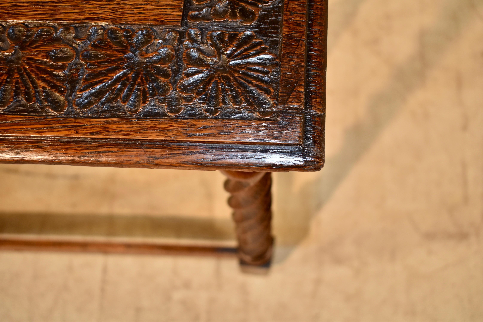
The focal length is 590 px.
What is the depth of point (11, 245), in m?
0.966
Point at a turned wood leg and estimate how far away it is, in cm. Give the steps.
Position in the image: (251, 215)
Edge pixels: (246, 172), (258, 265)
Size in the image = √((258 - 246)² + (265 - 172)²) = 94 px
True size ≈ 12.5 cm
Distance = focal length × true size / size in the image = 590 × 12.5 / 94 = 78.5 cm
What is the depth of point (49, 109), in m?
0.630
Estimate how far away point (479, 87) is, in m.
1.057
